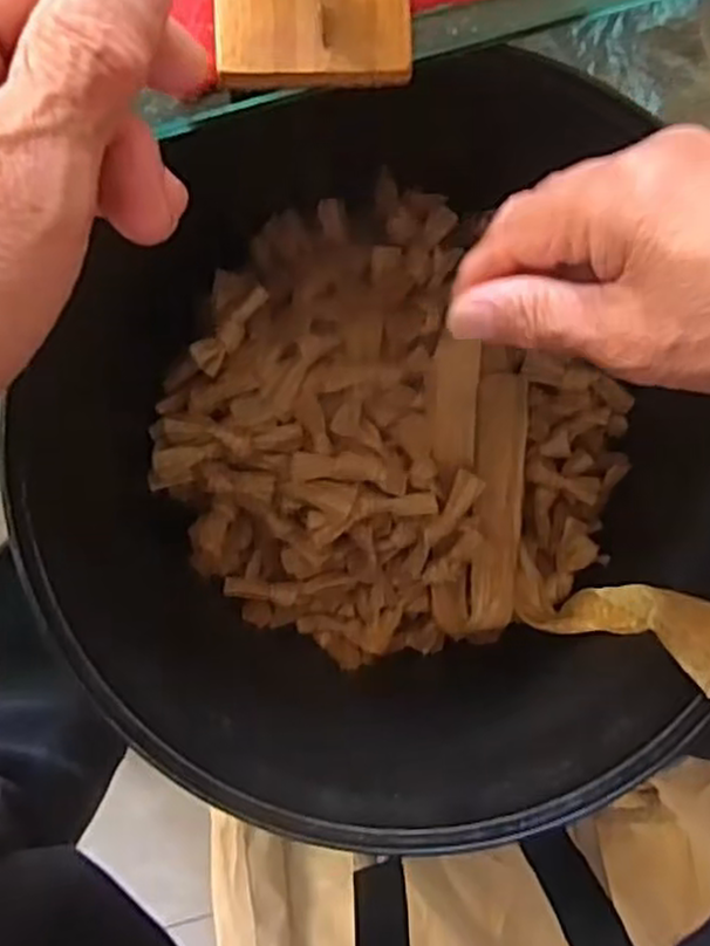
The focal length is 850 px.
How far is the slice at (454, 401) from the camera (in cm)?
50.3
